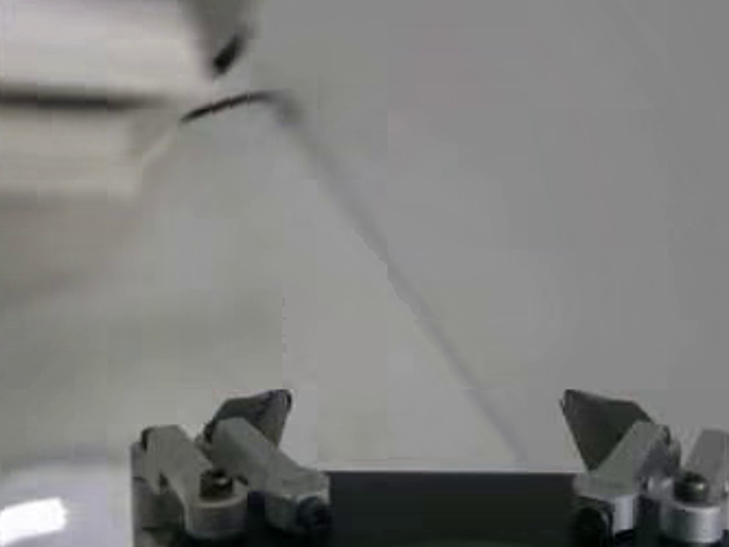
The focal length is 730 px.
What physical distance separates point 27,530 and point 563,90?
0.402 m

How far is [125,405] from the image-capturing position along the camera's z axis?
14.09 inches

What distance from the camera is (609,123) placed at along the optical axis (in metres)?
0.466

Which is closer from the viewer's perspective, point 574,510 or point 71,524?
point 574,510

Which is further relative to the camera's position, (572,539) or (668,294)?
(668,294)

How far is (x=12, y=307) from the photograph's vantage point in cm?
35.6

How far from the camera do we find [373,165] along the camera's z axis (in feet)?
1.922

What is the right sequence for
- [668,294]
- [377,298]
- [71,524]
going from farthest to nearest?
[377,298] → [668,294] → [71,524]

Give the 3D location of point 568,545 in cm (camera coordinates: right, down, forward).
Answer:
(4.0, 5.4, 14.4)

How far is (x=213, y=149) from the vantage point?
494 mm

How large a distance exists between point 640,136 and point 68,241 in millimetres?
346

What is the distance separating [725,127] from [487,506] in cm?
34.2

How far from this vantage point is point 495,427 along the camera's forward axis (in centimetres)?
48.9

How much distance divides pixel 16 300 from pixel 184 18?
0.168 meters

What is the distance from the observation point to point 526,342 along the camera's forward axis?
0.536 metres

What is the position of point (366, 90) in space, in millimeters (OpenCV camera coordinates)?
(2, -152, 598)

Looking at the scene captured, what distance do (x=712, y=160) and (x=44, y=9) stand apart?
1.185ft

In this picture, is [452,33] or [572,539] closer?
[572,539]

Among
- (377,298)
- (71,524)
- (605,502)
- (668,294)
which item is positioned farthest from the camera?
(377,298)

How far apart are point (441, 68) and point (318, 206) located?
0.512 ft

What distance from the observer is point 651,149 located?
44.8cm

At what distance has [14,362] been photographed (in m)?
0.342

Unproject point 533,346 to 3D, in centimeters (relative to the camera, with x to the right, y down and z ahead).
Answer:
(12.5, 5.4, 53.3)
